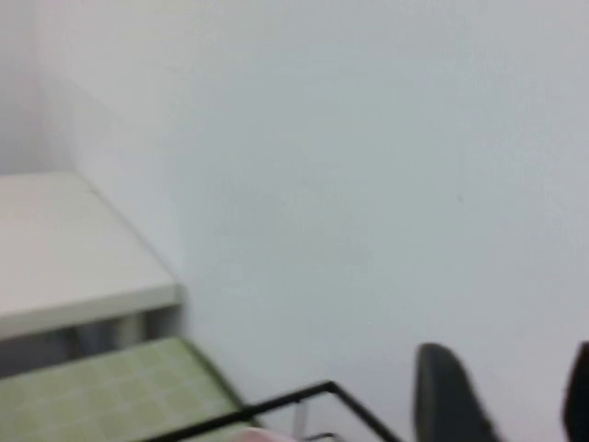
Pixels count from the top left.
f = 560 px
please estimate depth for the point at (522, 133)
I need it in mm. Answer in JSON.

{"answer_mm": 315}

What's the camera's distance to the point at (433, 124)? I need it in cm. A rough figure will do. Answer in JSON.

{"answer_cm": 36}

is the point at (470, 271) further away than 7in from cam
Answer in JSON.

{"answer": true}

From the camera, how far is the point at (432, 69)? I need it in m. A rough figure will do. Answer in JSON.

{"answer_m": 0.36}

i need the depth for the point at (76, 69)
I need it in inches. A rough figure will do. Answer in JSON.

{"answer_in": 41}

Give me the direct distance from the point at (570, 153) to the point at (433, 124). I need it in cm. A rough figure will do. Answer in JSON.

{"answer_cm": 9}

